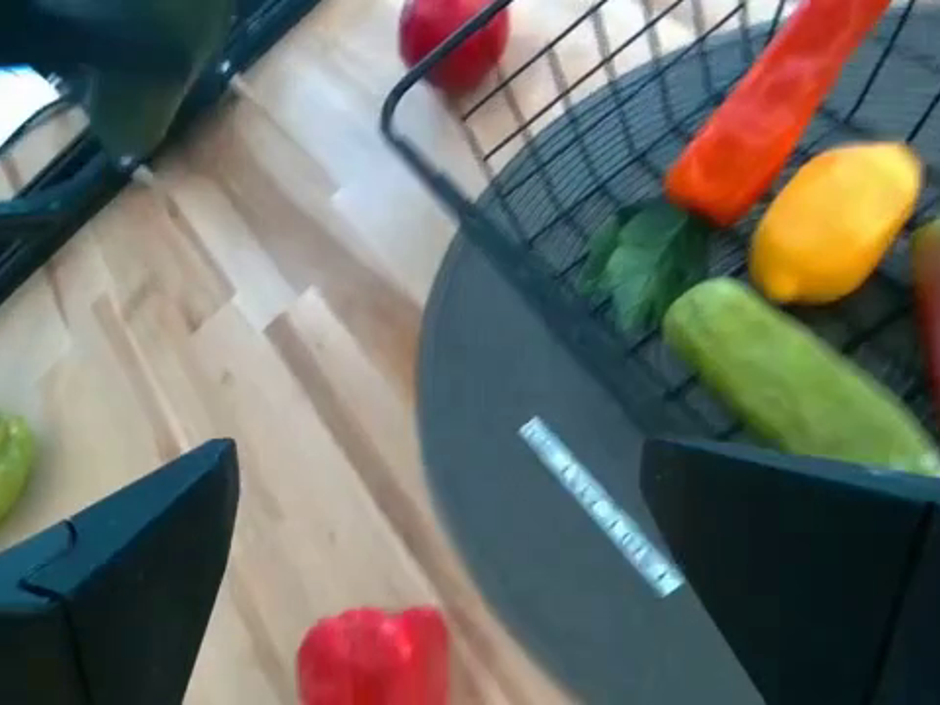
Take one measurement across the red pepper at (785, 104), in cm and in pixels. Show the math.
True span ≈ 3.3 cm
Opposite edges: (747, 74), (808, 123)
Apparent span = √((808 − 747)² + (123 − 74)²) = 78 px
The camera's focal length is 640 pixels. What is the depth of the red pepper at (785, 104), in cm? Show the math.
Distance from the camera = focal length × true span / apparent span = 640 × 3.3 / 78 = 27.1 cm
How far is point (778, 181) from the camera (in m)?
0.31
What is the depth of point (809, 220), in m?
0.26
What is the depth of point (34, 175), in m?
0.59
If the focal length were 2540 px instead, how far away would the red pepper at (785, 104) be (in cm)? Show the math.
Distance from the camera = focal length × true span / apparent span = 2540 × 3.3 / 78 = 107.5 cm
